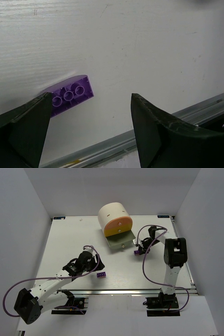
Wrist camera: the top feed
Along the viewing direction, how far away is the point at (106, 35)? Measure in inches. Answer: 10.0 in
depth from camera for the point at (71, 64)
Measure in inches. Answer: 9.3 in
What is the depth value of the lego at (71, 96)? Measure in inches. Answer: 8.8 in
